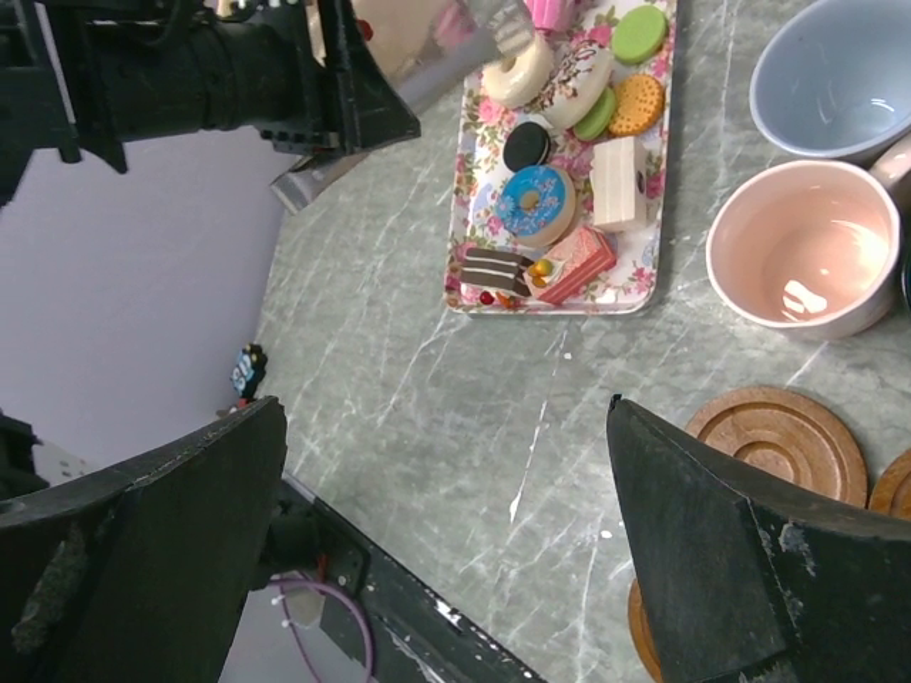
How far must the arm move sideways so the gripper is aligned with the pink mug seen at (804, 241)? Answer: Right 21.9 cm.
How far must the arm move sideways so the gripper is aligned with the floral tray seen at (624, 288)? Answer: Right 12.7 cm.
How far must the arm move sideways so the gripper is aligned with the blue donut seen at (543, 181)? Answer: Right 6.6 cm.
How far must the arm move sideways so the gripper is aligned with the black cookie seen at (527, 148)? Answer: Right 5.7 cm.
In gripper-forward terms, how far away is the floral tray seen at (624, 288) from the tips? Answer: Around 22.9 cm.
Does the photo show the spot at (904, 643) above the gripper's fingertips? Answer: No.
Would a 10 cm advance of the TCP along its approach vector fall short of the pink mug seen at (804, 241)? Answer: Yes.
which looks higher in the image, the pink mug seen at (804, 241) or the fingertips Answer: The pink mug seen at (804, 241).
